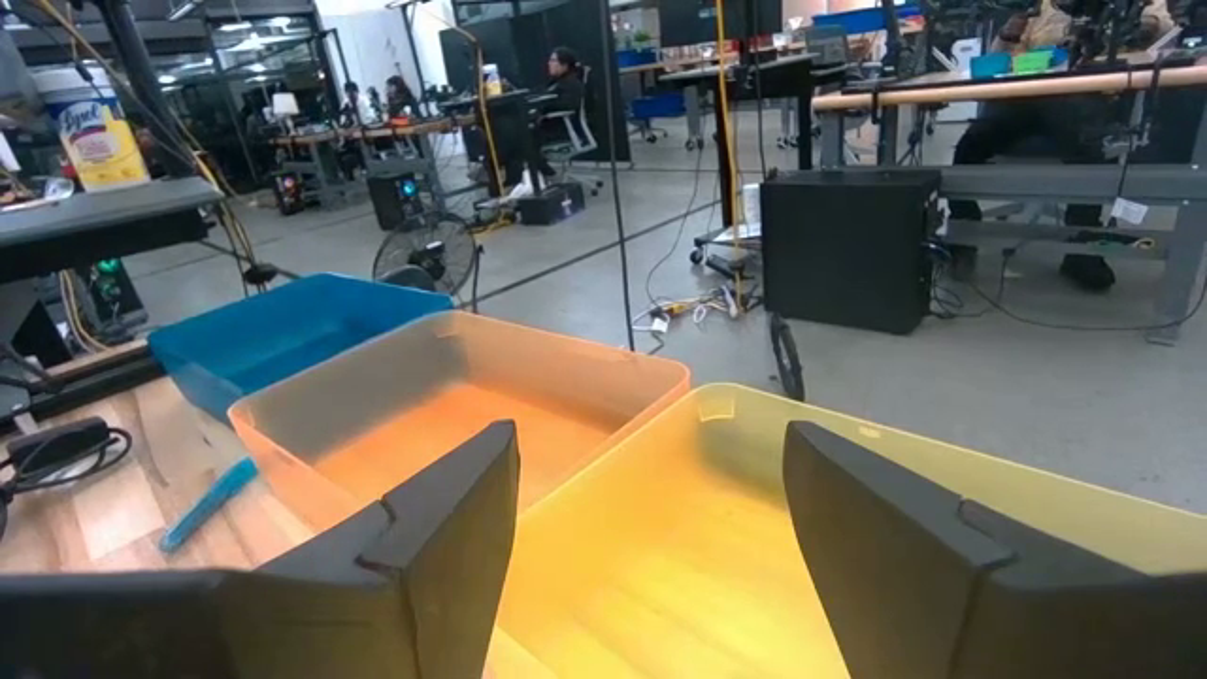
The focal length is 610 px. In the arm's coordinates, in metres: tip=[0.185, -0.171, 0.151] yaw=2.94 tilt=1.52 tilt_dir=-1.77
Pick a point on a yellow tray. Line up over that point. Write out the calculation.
Yellow tray: pixel (661, 587)
Where the gripper would land: below the image
Gap right in the image ~ -0.001 m
Gap up in the image ~ 0.134 m
Image right, in the arm's axes = (cos(yaw), sin(yaw)) = (cos(2.94), sin(2.94)) = (-0.980, 0.200)
Image up, in the arm's axes = (-sin(yaw), cos(yaw)) = (-0.200, -0.980)
Move = gap right * image right + gap up * image up = -0.001 * (-0.980, 0.200) + 0.134 * (-0.200, -0.980) = (-0.026, -0.132) m
New position = tip + move = (0.185, -0.171) + (-0.026, -0.132) = (0.159, -0.303) m
Length of the move = sqrt((-0.026)**2 + (-0.132)**2) = 0.135 m
Already lined up (within 0.02 m)? 0.135 >= 0.02, so no
